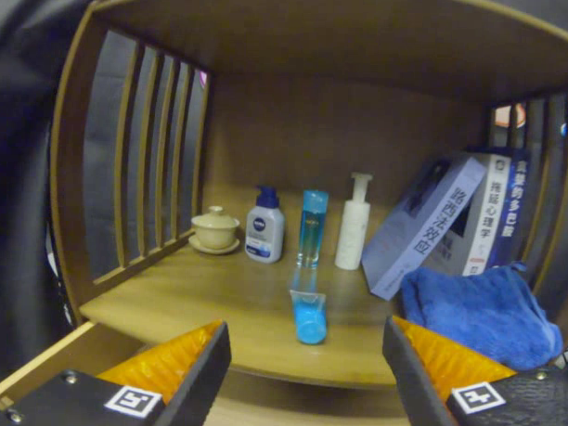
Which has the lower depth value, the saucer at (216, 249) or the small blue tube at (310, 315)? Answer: small blue tube
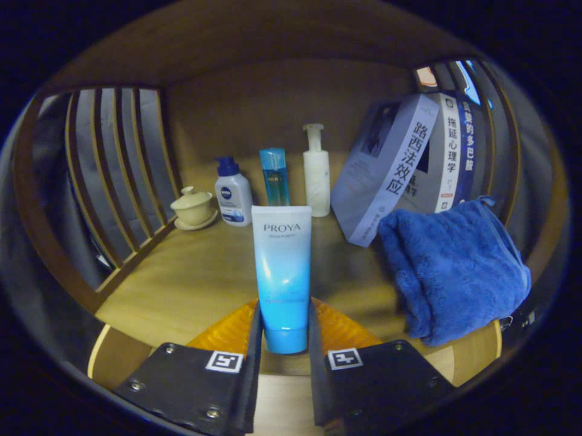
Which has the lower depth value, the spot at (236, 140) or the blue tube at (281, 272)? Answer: blue tube at (281, 272)
